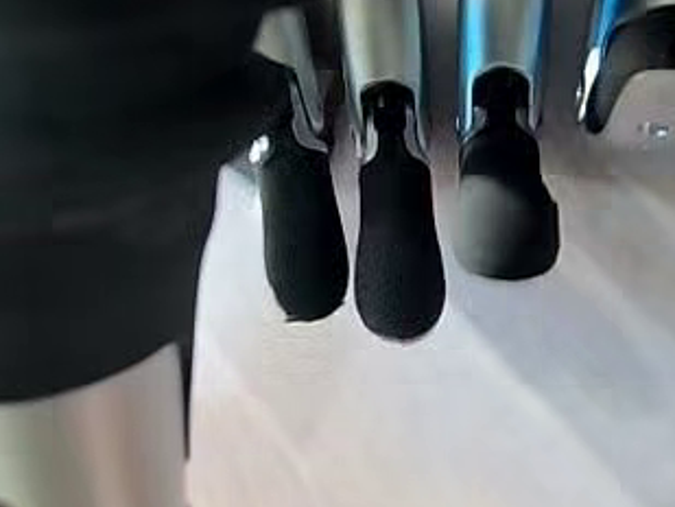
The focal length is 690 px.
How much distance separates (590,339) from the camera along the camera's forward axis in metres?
0.174

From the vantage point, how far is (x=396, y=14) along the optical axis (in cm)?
12.3

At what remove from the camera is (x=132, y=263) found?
0.067m

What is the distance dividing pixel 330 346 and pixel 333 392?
0.015 meters

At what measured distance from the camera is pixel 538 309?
7.11 inches

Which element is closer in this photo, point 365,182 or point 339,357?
point 365,182

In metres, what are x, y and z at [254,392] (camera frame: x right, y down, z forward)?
(-0.028, 0.047, 0.243)

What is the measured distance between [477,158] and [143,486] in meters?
0.078

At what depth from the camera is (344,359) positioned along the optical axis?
0.719 feet

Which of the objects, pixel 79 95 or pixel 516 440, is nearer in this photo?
pixel 79 95

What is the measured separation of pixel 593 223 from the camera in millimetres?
168

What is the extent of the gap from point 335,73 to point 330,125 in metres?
0.012

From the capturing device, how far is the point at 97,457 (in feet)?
0.238

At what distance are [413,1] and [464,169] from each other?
3.2 cm

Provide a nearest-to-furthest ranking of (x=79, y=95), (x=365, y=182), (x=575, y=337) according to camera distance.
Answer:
(x=79, y=95)
(x=365, y=182)
(x=575, y=337)

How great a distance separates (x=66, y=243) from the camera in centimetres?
6.3

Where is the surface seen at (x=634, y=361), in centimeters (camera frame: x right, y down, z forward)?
(7.6, 2.8, 16.8)

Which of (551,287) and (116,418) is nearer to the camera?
(116,418)

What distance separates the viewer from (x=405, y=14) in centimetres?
12.4

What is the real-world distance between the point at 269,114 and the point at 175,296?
0.81 inches

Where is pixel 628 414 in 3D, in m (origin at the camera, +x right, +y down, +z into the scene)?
(0.075, 0.042, 0.172)

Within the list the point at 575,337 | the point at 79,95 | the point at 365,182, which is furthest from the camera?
the point at 575,337

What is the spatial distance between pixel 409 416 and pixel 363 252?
10.2cm
